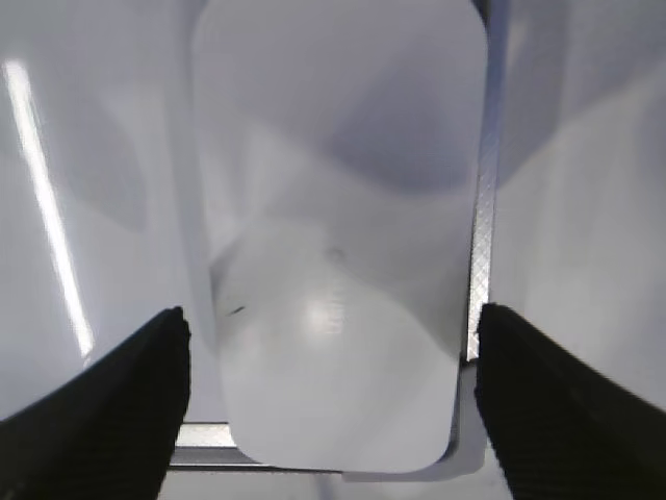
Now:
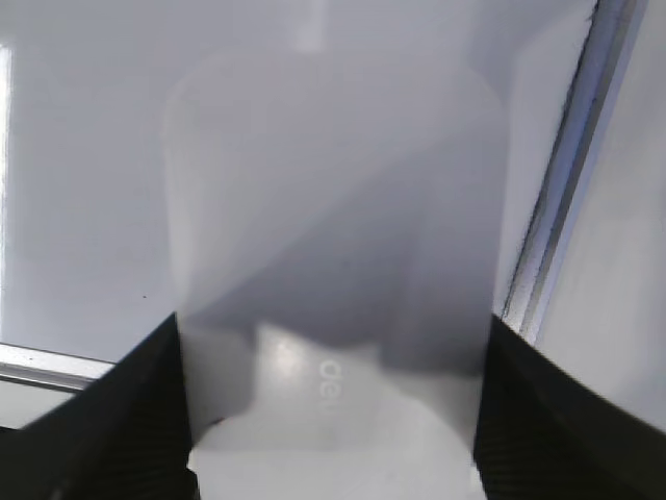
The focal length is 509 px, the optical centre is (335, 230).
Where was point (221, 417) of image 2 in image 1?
moved
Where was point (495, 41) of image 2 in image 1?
out of view
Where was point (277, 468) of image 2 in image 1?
out of view
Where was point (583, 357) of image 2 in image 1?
[583, 296]
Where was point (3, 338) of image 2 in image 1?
out of view
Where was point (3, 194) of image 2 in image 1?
out of view
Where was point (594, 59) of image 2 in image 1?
out of view
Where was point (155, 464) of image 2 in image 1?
on the gripper
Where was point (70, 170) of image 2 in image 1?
out of view
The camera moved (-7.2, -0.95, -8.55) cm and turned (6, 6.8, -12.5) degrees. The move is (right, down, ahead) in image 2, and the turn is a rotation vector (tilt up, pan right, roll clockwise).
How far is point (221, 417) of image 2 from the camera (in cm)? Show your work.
In image 1: it moved, so can't triangulate
Depth by eye ≈ 10.4 cm
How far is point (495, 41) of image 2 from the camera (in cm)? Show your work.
In image 1: out of view, so can't triangulate
Depth by eye ≈ 21.5 cm
